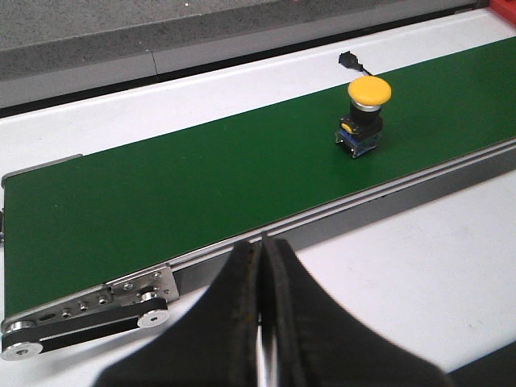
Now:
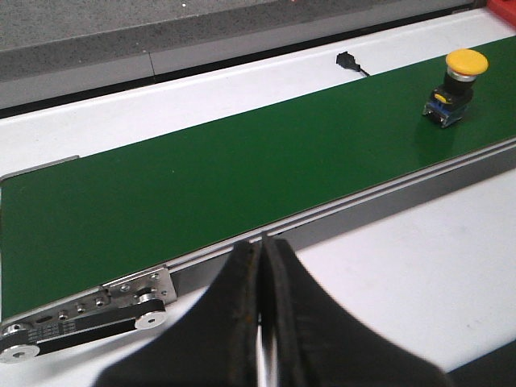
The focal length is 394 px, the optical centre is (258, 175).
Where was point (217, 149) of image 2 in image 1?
[219, 148]
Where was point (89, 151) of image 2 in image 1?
[92, 149]
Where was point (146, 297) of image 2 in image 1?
[148, 295]
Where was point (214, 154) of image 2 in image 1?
[216, 153]
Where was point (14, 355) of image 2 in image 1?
[17, 353]
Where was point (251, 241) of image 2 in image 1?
[251, 241]
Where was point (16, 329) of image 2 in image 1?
[19, 326]
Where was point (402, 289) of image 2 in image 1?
[404, 289]
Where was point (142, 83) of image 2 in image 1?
[144, 82]
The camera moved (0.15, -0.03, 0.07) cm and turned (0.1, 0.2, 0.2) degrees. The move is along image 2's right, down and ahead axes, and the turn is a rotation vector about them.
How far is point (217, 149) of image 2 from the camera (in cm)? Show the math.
In image 1: (219, 148)
Lens distortion: small
Corrected for the turn = (219, 148) rotated by (-0.1, -0.2, -0.2) degrees = (218, 149)
Shift in x = 218 − 217 = 1 px, too small to triangulate
Depth by eye ≈ 41.3 cm
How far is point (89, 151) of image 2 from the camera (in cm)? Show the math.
In image 1: (92, 149)
Lens distortion: small
Corrected for the turn = (92, 149) rotated by (-0.1, -0.2, -0.2) degrees = (90, 150)
Shift in x = 90 − 89 = 1 px, too small to triangulate
Depth by eye ≈ 50.6 cm
